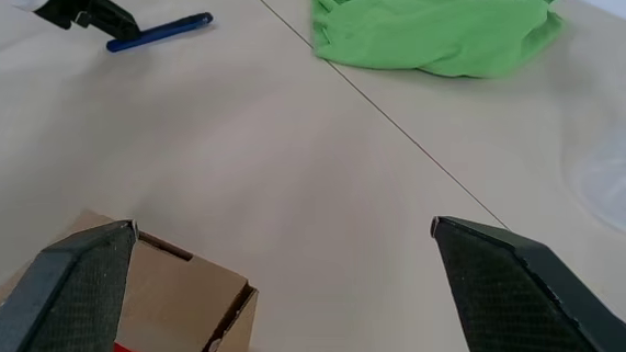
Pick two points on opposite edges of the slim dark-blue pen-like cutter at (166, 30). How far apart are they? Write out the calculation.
True size ≈ 12.0 cm
Edges: (106, 48), (211, 17)
Size in pixels = sqrt((211 - 106)^2 + (48 - 17)^2) = 109 px
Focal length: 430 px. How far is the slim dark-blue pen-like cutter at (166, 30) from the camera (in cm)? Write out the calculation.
Depth = focal length * true size / size in pixels = 430 * 12.0 / 109 = 47.3 cm
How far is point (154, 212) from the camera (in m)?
0.285
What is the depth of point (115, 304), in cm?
9.3
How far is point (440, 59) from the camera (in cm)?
41.1
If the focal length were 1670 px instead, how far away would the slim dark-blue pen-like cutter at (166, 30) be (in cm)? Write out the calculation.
Depth = focal length * true size / size in pixels = 1670 * 12.0 / 109 = 183.9 cm
